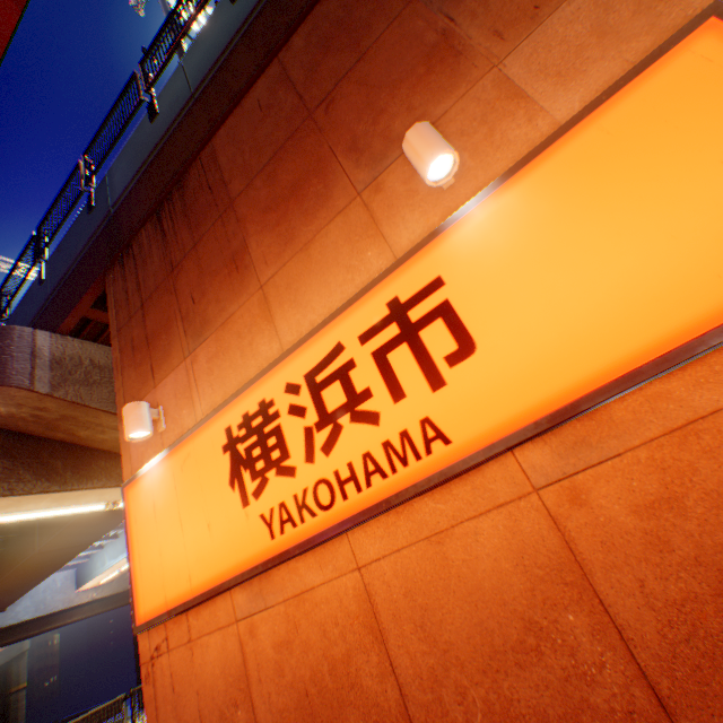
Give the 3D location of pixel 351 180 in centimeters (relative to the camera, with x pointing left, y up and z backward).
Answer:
(10, 185, -368)

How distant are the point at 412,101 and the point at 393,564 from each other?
406 cm

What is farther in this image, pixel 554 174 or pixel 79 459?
pixel 79 459

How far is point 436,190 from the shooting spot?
10.2ft

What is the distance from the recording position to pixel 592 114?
2.34 metres

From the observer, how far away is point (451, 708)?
2303mm

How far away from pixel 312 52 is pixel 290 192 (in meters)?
1.91

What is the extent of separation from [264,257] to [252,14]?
448cm

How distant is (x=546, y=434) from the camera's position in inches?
90.8

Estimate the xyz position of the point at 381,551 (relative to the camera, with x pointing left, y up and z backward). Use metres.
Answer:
(-0.15, -1.45, -2.76)

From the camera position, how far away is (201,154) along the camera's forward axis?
554 cm

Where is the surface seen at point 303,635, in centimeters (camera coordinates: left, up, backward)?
(48, -226, -299)

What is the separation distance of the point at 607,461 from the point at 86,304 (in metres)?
8.97

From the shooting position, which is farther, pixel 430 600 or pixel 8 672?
pixel 8 672

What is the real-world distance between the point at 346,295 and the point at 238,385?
5.34 ft

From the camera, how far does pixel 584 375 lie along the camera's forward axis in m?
2.09

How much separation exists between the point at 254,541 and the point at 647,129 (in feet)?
13.5

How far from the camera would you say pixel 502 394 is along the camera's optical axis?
7.59 feet

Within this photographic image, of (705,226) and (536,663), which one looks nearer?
(705,226)

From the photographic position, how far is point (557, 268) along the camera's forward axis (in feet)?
7.47

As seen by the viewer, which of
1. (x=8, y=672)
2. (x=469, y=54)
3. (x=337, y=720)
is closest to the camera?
(x=337, y=720)

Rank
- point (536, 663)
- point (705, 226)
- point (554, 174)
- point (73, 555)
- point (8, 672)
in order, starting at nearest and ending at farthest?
1. point (705, 226)
2. point (536, 663)
3. point (554, 174)
4. point (73, 555)
5. point (8, 672)

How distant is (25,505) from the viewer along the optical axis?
23.9ft
